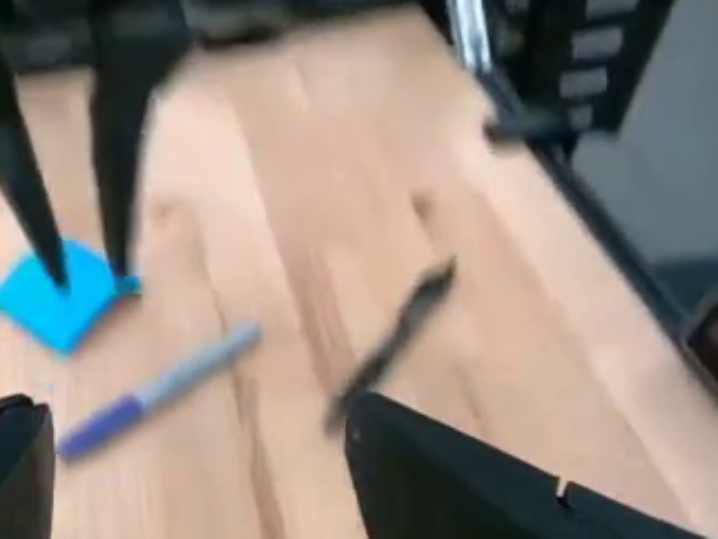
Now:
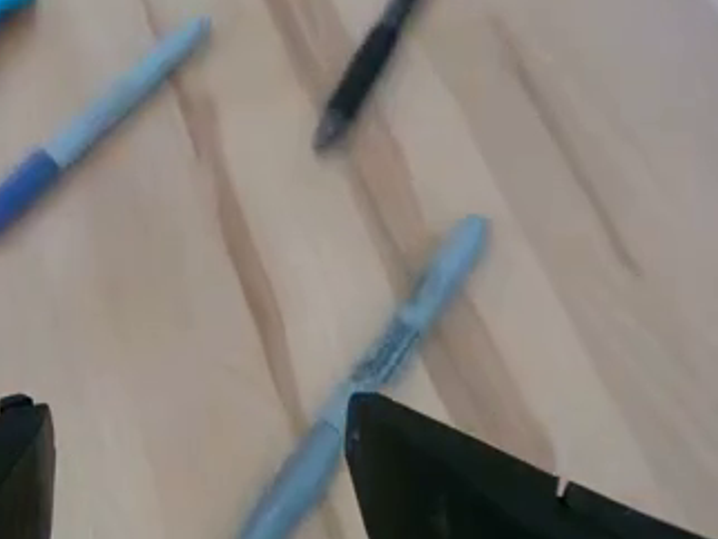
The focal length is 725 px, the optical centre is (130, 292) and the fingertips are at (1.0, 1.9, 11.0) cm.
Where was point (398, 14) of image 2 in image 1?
[389, 348]
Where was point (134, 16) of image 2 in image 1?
[210, 316]
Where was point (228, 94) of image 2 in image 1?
[267, 381]
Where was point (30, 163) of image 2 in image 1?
[121, 402]
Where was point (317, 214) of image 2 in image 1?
[320, 475]
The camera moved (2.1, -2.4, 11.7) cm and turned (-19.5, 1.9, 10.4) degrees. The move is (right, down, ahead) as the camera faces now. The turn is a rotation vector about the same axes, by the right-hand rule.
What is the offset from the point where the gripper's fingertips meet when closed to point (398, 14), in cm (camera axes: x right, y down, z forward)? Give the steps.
Match in image 1: (389, 348)
Lens distortion: small
Corrected for the turn = (389, 348) rotated by (19.5, -1.9, -10.4) degrees = (356, 51)
Shift in x = 356 - 398 = -42 px
Pixels from centre = 356 - 130 = 226 px
Depth = (focal length * move right - pixels from centre * move ahead) / shift = (725 * 2.1 - 226 * 11.7) / (-42) = (1522.5 - 2644.2) / (-42) = -1121.7 / (-42) = 26.7 cm
Right of the camera = (x - centre x) * depth / focal length = (398 - 130) * 26.7 / 725 = 9.9 cm
Down from the camera = (y - centre y) * depth / focal length = (14 - 292) * 26.7 / 725 = -10.2 cm
Offset = (right, down, depth) - fingertips = (9.9, -10.2, 26.7) - (1.0, 1.9, 11.0) = (8.9, -12.1, 15.7) cm
Between the fingers? no
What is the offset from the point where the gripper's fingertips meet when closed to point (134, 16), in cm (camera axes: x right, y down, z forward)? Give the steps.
Match in image 1: (210, 316)
Lens distortion: small
Corrected for the turn = (210, 316) rotated by (19.5, -1.9, -10.4) degrees = (169, 50)
Shift in x = 169 - 134 = 35 px
Pixels from centre = 169 - 130 = 39 px
Depth = (focal length * move right - pixels from centre * move ahead) / shift = (725 * 2.1 - 39 * 11.7) / 35 = (1522.5 - 456.3) / 35 = 1066.2 / 35 = 30.5 cm
Right of the camera = (x - centre x) * depth / focal length = (134 - 130) * 30.5 / 725 = 0.2 cm
Down from the camera = (y - centre y) * depth / focal length = (16 - 292) * 30.5 / 725 = -11.6 cm
Offset = (right, down, depth) - fingertips = (0.2, -11.6, 30.5) - (1.0, 1.9, 11.0) = (-0.8, -13.5, 19.5) cm
Between the fingers? no
